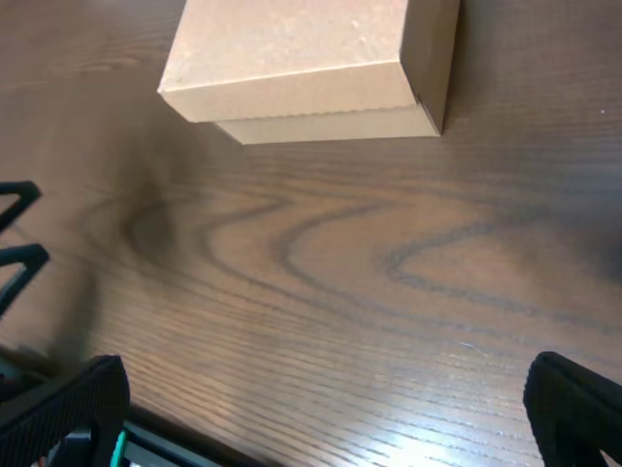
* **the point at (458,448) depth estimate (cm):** 25
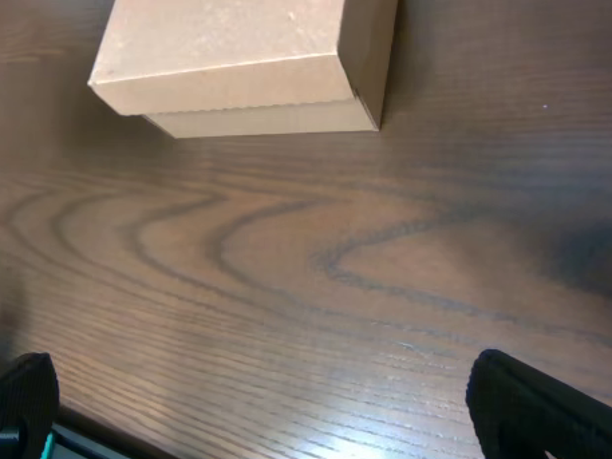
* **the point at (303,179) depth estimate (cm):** 33
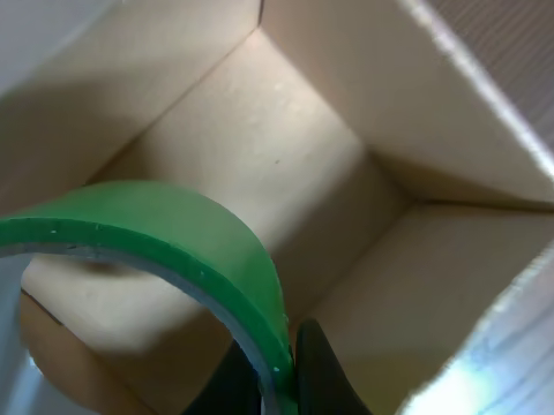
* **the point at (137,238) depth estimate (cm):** 6
